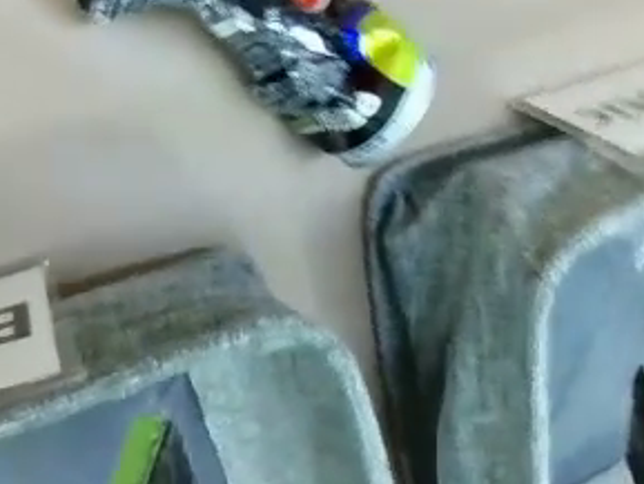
Depth of the surface at (308, 123) from the viewer?
291 millimetres
Find the depth of the surface at (638, 326).
403 millimetres
Camera distance of the surface at (50, 3)?
273 millimetres
